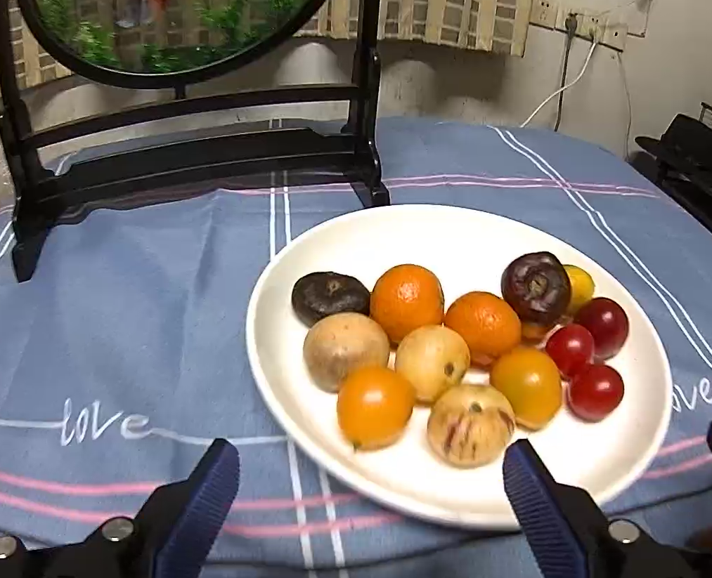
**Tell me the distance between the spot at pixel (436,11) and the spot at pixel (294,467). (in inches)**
About 34.8 inches, straight-line.

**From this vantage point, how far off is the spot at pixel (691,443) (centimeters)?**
That's 19.8 centimeters.

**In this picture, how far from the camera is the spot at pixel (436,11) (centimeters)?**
74.9 centimeters from the camera.

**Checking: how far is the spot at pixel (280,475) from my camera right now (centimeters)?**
19.2 centimeters from the camera.

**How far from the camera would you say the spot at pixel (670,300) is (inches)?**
11.8 inches.

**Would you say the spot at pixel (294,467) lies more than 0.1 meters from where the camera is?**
Yes.

